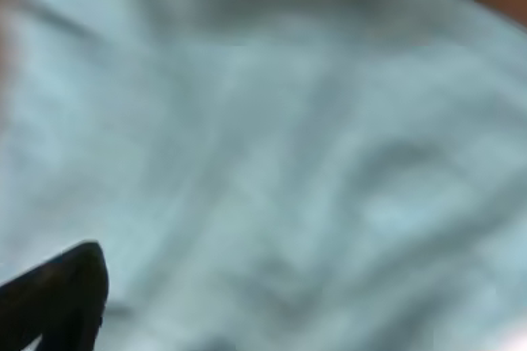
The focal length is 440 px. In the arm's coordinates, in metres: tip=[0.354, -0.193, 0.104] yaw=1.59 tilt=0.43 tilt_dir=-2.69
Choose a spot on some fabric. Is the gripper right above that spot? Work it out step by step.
Fabric: pixel (320, 145)
Going straight down, the gripper lands at: (366, 179)
Error right in the image ≈ -0.023 m
Error up in the image ≈ 0.015 m
Image right, in the arm's axes = (cos(yaw), sin(yaw)) = (cos(1.59), sin(1.59)) = (-0.019, 1.000)
Image up, in the arm's axes = (-sin(yaw), cos(yaw)) = (-1.000, -0.019)
Move = error right × image right + error up × image up = -0.023 × (-0.019, 1.000) + 0.015 × (-1.000, -0.019) = (-0.015, -0.023) m
Goal = tip + move = (0.354, -0.193) + (-0.015, -0.023) = (0.339, -0.216) m
Length of the move = √((-0.015)² + (-0.023)²) = 0.027 m
Lined up (within 0.02 m)? 0.027 ≥ 0.02, so no
